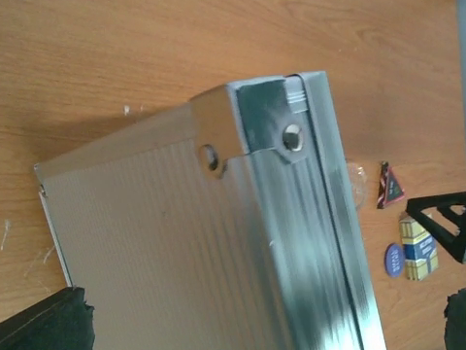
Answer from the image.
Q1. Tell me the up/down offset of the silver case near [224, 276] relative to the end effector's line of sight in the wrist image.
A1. Up by 1.0 cm

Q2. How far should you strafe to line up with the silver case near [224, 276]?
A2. Left by 1.1 cm

